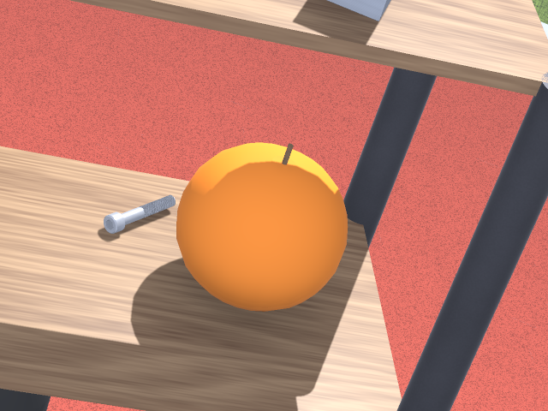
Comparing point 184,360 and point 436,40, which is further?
point 184,360

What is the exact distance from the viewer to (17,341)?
2.618 ft

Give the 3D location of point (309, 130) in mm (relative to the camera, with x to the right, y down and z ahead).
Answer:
(68, -144, 3549)

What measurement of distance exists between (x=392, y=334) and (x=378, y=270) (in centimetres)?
17.5

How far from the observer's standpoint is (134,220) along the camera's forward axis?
34.92 inches

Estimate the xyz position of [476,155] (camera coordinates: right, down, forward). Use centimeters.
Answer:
(40.2, -9.9, 365.5)

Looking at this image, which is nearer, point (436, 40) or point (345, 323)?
point (436, 40)

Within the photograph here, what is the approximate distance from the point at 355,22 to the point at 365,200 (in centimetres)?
24.2

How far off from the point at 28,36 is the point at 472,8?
2.848 metres

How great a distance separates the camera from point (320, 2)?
0.714m

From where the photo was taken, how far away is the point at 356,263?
920 mm

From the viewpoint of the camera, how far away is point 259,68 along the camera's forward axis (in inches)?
145.23

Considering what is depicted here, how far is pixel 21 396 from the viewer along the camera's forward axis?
1058mm

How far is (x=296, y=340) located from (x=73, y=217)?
124 mm

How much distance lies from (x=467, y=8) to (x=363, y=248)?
0.213 meters

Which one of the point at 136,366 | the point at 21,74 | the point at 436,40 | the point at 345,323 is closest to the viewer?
the point at 436,40

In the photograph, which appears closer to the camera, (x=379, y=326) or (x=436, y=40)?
(x=436, y=40)

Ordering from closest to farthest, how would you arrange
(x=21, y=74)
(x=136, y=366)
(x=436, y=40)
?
(x=436, y=40) < (x=136, y=366) < (x=21, y=74)

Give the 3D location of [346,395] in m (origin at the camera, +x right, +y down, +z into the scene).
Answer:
(0.033, 0.086, 0.833)

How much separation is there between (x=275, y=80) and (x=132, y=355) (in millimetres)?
2874

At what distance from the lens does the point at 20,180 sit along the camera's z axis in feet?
2.936

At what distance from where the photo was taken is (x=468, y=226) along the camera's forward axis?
3.435 m

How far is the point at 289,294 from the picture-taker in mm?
834
